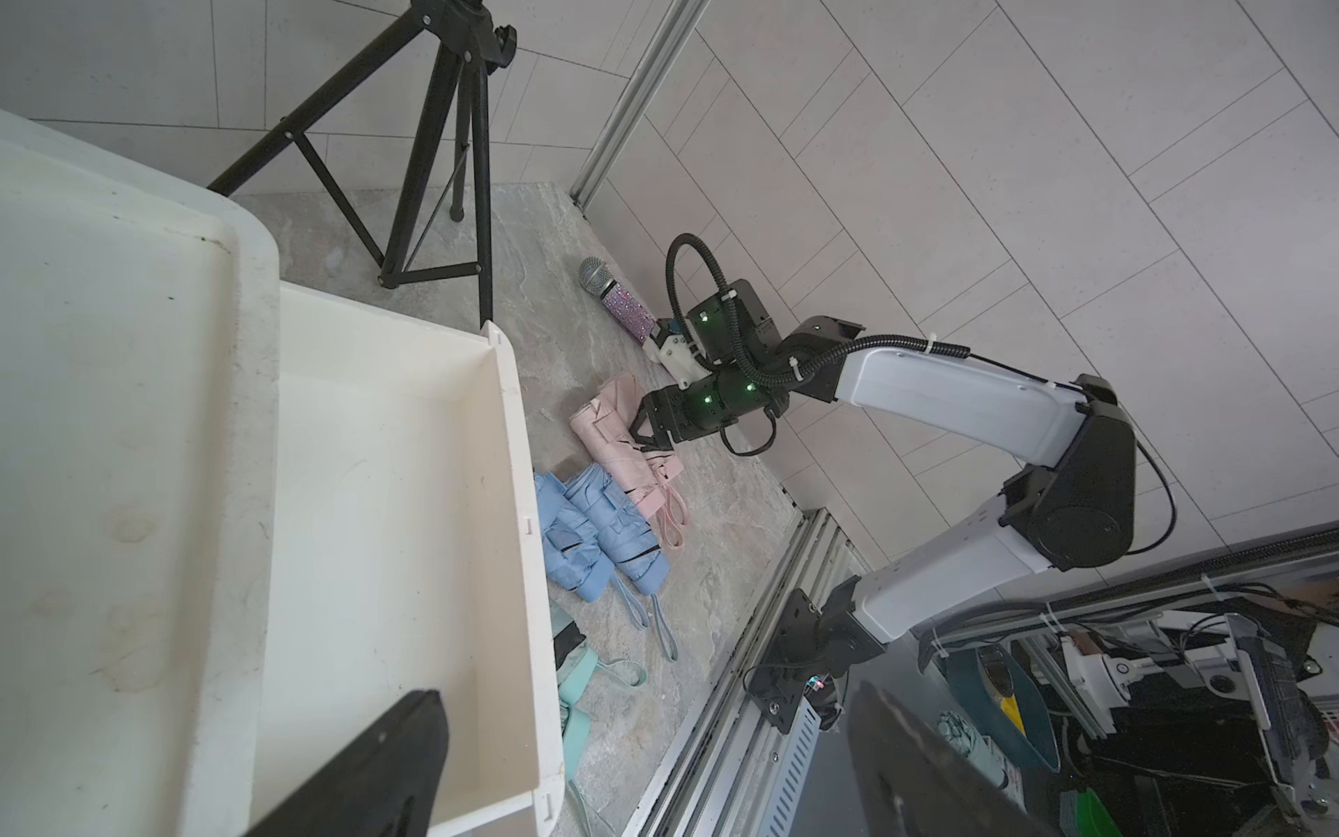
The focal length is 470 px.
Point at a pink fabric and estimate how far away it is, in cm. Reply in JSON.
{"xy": [644, 472], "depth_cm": 62.0}
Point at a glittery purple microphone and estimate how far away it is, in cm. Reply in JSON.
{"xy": [597, 280], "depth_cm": 72.7}
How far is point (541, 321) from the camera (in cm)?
65.3
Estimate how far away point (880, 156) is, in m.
0.634
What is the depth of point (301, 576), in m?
0.237
